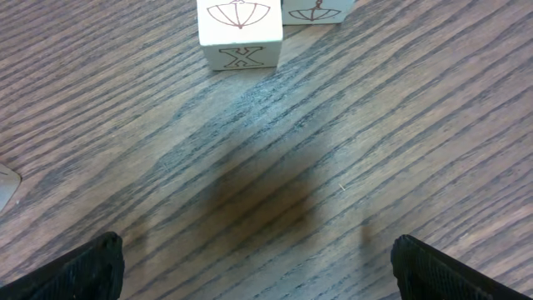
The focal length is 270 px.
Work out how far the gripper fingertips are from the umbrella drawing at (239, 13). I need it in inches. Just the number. 3.2
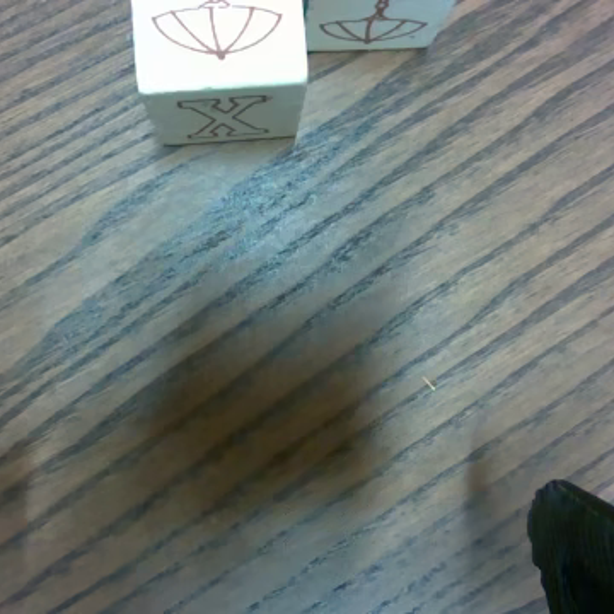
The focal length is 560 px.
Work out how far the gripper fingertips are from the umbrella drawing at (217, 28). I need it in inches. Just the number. 3.2
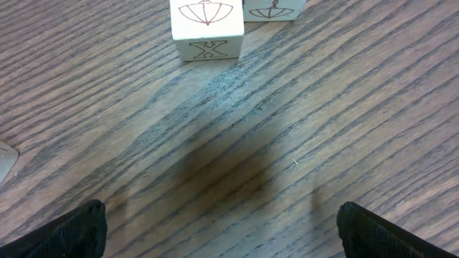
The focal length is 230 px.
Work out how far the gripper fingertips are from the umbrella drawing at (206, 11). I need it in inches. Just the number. 3.2
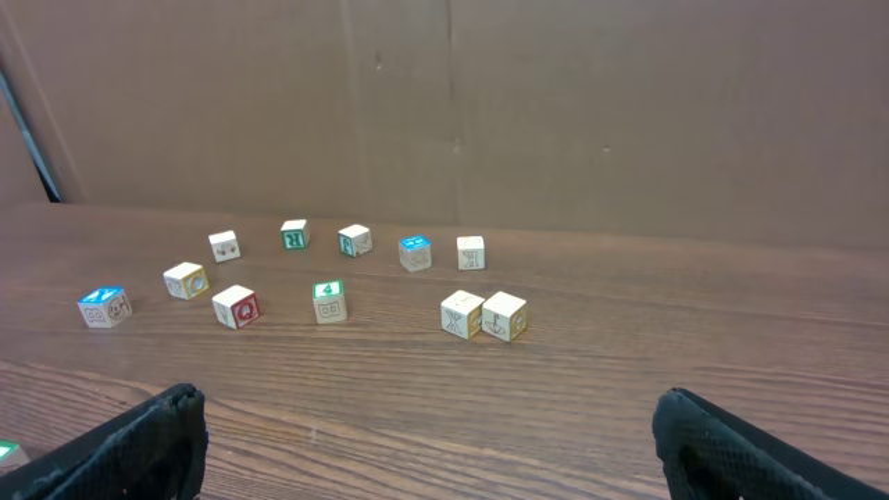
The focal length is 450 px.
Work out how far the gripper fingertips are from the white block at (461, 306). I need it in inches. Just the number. 12.4
